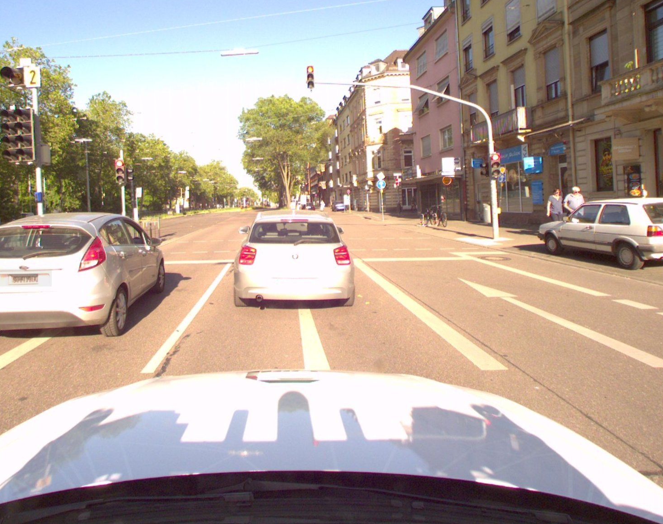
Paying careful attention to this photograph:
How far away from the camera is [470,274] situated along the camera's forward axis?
9.58m

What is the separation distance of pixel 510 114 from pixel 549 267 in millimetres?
12396

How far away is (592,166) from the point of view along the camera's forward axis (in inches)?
667

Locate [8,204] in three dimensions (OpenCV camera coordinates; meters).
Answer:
(-28.04, -4.76, 34.61)

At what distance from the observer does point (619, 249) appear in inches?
403

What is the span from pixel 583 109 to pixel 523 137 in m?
3.18

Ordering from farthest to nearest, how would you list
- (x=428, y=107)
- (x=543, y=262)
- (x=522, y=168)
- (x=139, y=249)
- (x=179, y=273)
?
(x=428, y=107) → (x=522, y=168) → (x=543, y=262) → (x=179, y=273) → (x=139, y=249)

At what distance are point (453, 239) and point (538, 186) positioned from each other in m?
5.47

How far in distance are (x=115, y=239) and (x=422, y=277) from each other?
584 cm

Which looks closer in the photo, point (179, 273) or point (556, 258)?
point (179, 273)

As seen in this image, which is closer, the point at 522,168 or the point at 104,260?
the point at 104,260

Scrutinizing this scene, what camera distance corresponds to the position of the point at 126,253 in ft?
17.4

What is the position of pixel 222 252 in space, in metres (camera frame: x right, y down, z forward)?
(-3.34, -0.28, 13.10)

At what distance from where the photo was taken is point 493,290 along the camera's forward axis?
790cm

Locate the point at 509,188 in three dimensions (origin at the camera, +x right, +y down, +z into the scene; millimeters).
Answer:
(9552, -4072, 25229)

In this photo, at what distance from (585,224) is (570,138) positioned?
27.2ft

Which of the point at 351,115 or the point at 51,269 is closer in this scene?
the point at 51,269

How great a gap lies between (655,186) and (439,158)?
56.7 feet

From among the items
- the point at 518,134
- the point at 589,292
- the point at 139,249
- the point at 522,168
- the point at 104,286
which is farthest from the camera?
the point at 522,168

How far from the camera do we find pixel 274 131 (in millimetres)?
59600

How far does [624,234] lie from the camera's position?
9.97 m

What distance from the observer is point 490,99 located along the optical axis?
23605 mm

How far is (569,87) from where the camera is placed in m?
17.4
